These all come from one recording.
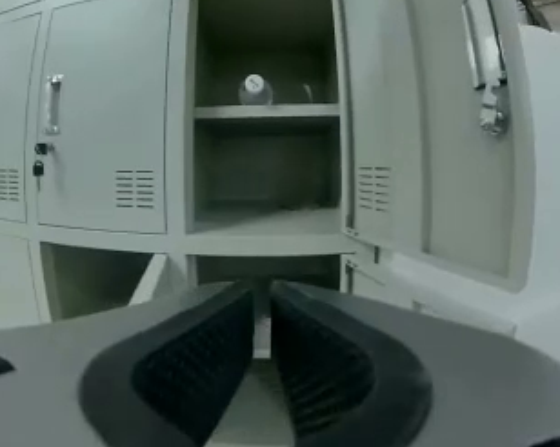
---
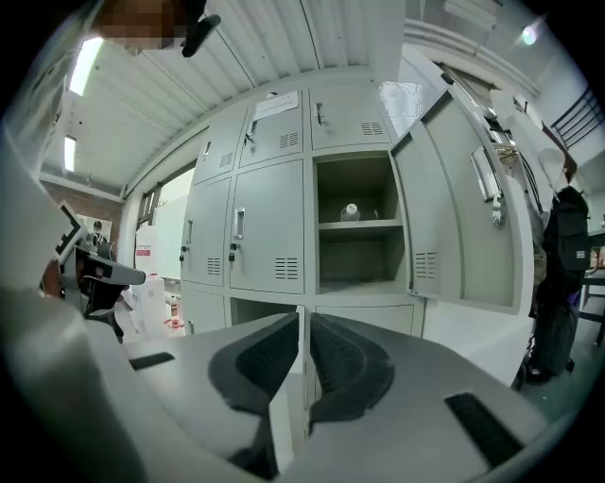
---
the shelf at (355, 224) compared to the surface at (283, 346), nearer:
the surface at (283, 346)
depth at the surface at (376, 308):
32.4 cm
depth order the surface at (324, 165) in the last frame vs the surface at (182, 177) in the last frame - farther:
the surface at (182, 177) in the last frame
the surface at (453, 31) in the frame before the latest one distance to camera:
20.5 cm
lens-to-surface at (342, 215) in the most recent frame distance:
45.3 cm
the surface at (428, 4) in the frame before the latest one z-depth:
21.9 cm
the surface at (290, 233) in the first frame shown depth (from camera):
43.9 cm
